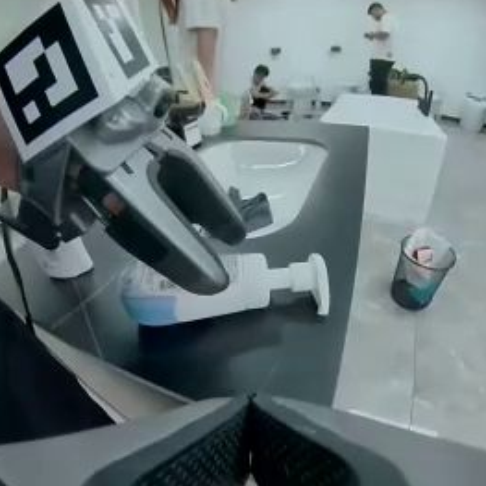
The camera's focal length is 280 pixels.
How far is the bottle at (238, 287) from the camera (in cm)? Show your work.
Physical span ≈ 16.7 cm
Opposite edges: (120, 294), (327, 282)
Span in the image = √((327 - 120)² + (294 - 282)²) = 207 px
Distance from the camera = focal length × physical span / span in the image = 280 × 16.7 / 207 = 22.6 cm
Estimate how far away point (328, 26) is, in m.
3.843
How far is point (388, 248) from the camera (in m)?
1.520
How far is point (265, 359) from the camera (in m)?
0.206
